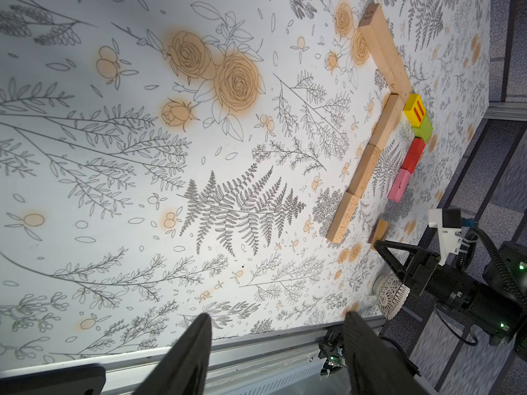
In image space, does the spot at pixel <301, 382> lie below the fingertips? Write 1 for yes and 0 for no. 1
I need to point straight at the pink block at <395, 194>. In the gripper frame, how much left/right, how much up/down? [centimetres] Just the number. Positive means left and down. (-24, 11)
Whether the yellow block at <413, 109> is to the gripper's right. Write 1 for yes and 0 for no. 1
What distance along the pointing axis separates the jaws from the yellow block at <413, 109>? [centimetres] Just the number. 32
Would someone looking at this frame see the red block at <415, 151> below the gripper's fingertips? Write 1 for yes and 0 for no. 0
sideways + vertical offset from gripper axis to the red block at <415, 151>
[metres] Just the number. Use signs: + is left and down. (-0.27, 0.03)
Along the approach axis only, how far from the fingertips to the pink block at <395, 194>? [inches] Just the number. 13
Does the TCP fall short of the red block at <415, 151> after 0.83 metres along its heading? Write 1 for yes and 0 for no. 0
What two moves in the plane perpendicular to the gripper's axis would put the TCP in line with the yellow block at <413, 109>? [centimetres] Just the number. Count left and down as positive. (-23, -4)
